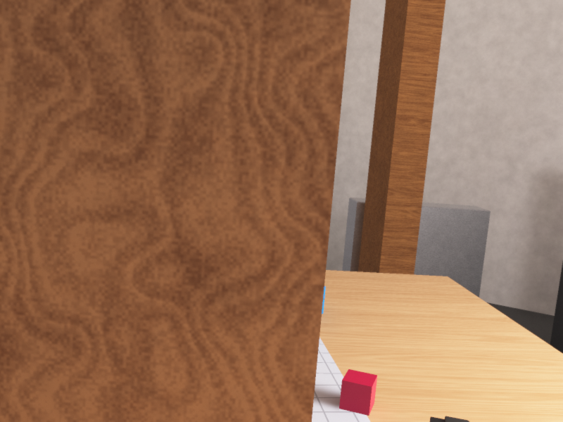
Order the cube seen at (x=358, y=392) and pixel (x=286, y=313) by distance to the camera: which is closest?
pixel (x=286, y=313)
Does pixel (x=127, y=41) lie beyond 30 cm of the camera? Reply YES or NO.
NO
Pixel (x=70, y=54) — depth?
about 22.9 cm
